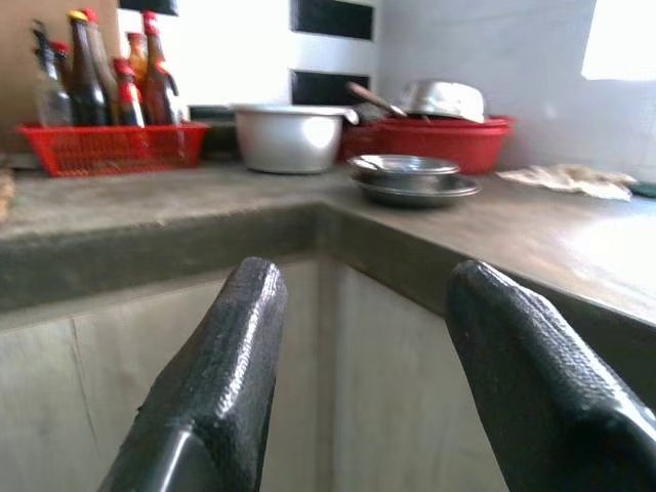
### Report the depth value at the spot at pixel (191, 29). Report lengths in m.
I'd estimate 0.966m.

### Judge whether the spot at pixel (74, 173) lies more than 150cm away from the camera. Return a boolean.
false

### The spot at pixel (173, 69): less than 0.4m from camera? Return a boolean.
false

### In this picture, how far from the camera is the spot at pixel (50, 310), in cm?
The camera is 45.1cm from the spot at pixel (50, 310).

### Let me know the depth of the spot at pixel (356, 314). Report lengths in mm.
Roughly 629mm.

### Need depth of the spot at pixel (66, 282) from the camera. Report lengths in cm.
Roughly 45.0cm from the viewpoint.

